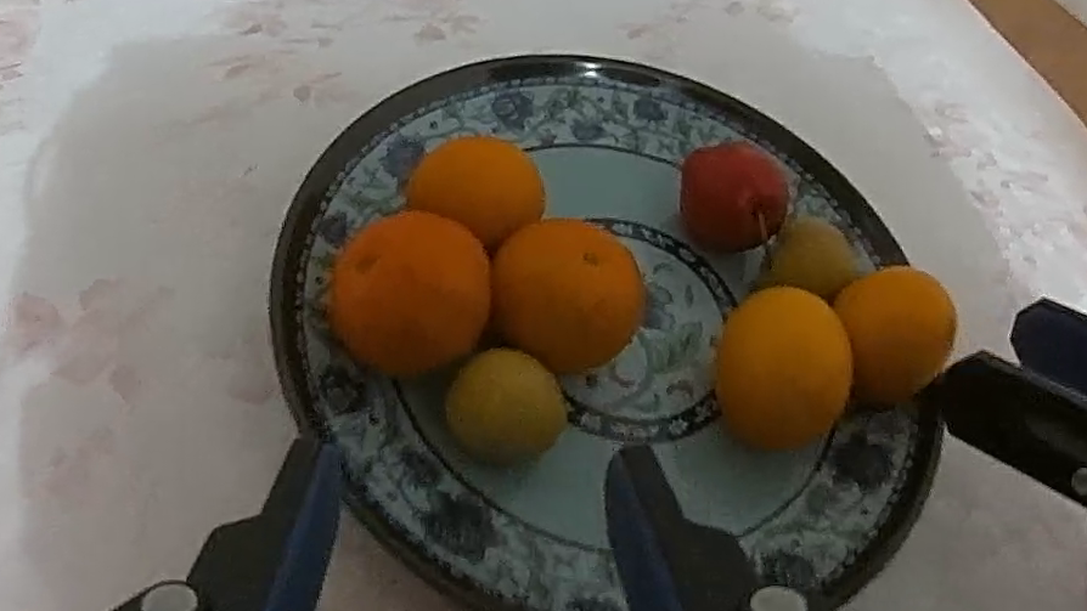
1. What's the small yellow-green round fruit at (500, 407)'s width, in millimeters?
~24 millimeters.
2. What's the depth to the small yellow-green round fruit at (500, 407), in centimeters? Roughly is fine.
~15 centimeters.
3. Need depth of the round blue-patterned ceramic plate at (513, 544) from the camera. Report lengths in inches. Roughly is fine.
~6 inches.
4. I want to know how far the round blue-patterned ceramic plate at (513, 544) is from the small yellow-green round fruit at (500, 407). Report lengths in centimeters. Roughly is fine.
~3 centimeters.
